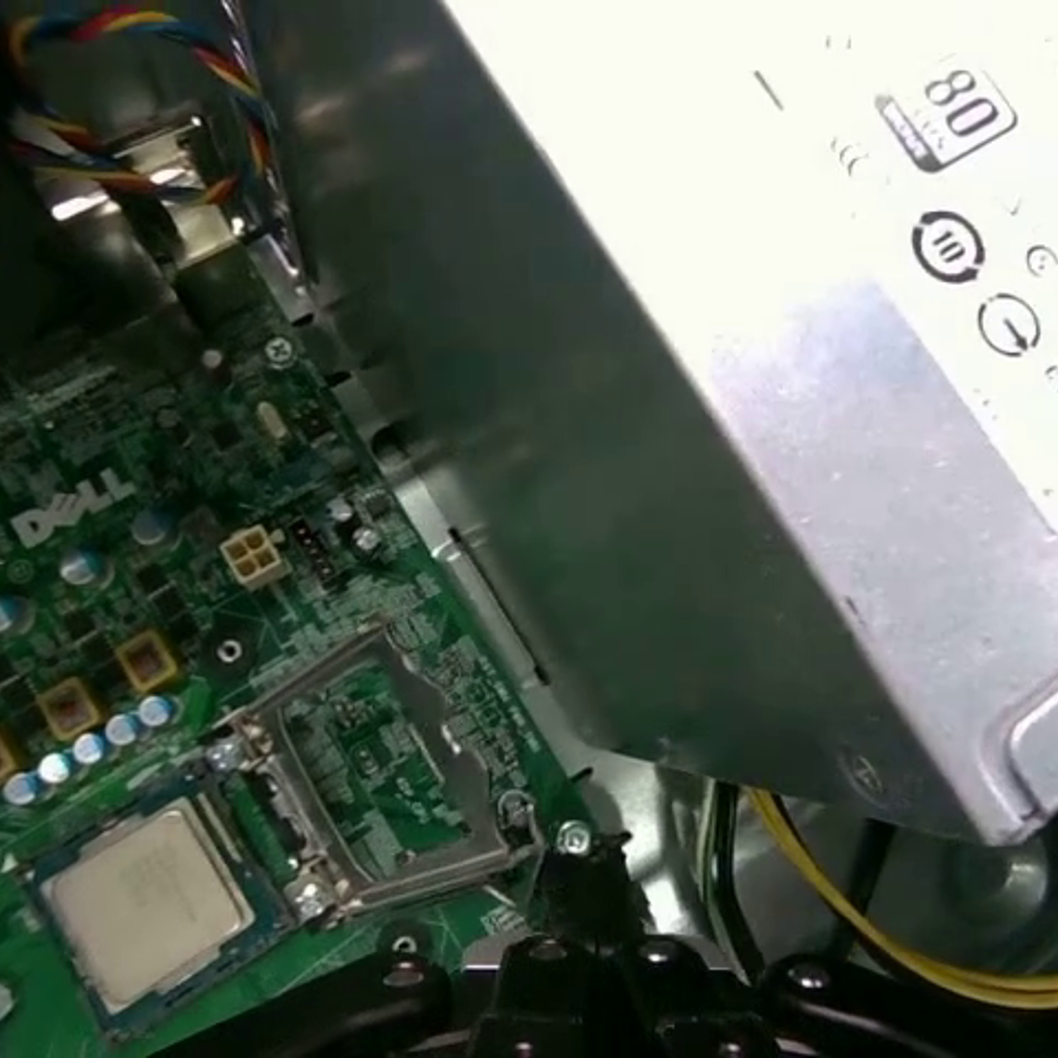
Using a camera-centered coordinate system with x right, y up, z forward, where is the large grey power supply, in inches? [0.9, 0.6, 2.7]
how far is the cpu from the camera along each axis (x right, y up, z forward)? give three numbers in inches. [-3.1, -2.9, 7.0]
